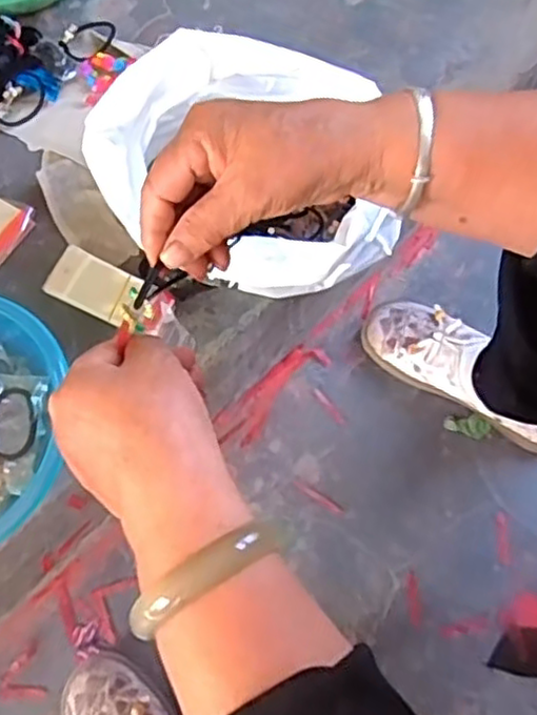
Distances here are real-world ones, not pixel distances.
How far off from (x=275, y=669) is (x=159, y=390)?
0.375ft

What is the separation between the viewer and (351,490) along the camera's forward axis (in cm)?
83.4

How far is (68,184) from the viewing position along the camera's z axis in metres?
0.738

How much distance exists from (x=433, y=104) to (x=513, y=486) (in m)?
0.594

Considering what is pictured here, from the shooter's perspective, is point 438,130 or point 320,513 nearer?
point 438,130

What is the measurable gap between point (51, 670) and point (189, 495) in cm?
58.5

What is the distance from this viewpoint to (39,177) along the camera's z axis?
2.396 ft

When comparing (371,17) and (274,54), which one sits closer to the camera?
(274,54)

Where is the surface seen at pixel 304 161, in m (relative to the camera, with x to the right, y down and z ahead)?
(0.016, -0.089, 0.311)

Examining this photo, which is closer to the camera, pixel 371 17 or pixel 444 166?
pixel 444 166

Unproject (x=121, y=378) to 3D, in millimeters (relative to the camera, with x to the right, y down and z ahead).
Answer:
(-68, 8, 327)

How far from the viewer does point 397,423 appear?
2.804 ft

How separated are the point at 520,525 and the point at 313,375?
26.7 centimetres

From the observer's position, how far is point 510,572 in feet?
2.633

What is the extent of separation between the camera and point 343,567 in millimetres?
808

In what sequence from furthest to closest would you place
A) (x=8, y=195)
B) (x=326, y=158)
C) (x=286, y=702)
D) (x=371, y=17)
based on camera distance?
(x=371, y=17)
(x=8, y=195)
(x=326, y=158)
(x=286, y=702)

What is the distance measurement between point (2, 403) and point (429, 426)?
47.1 centimetres

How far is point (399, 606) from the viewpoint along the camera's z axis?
2.612 feet

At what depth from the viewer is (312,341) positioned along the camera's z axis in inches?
34.62

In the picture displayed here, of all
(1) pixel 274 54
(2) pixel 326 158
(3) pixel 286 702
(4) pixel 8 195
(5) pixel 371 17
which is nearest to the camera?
(3) pixel 286 702

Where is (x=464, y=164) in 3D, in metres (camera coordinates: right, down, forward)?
(0.090, -0.090, 0.323)

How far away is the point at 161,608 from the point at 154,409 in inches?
3.00

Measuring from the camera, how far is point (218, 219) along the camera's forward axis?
324 millimetres
